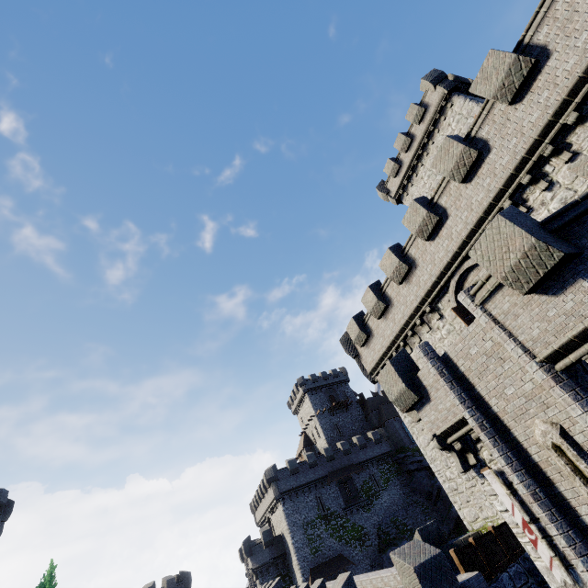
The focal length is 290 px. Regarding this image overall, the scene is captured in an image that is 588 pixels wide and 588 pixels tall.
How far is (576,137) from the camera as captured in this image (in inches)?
378

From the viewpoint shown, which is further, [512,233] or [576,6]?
[576,6]

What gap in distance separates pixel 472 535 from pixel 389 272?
1357cm

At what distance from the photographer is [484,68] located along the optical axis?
1115cm

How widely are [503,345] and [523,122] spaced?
26.7 ft

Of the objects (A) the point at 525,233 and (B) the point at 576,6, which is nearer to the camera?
(A) the point at 525,233

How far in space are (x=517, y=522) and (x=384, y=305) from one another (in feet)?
36.2

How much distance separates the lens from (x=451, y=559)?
47.0 ft

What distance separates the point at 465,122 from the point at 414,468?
46.7 m

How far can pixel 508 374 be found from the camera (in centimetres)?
895

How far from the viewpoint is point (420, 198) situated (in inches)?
595

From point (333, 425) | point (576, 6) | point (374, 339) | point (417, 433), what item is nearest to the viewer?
point (576, 6)

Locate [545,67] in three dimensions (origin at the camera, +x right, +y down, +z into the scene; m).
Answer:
(8.44, -7.61, 9.88)

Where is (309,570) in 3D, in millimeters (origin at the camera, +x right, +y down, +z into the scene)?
(1837, 33454, 35625)

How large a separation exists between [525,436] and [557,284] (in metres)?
4.66

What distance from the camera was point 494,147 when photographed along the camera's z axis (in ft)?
38.0

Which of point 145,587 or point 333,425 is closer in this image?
point 145,587

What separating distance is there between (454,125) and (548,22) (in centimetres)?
1686

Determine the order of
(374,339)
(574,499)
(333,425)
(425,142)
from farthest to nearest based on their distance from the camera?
1. (333,425)
2. (425,142)
3. (374,339)
4. (574,499)

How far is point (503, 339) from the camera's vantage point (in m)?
8.45

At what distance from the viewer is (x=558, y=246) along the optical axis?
272 inches

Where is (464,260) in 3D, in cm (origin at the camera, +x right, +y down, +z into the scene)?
(783, -154, 1350)

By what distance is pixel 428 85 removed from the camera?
2586 centimetres
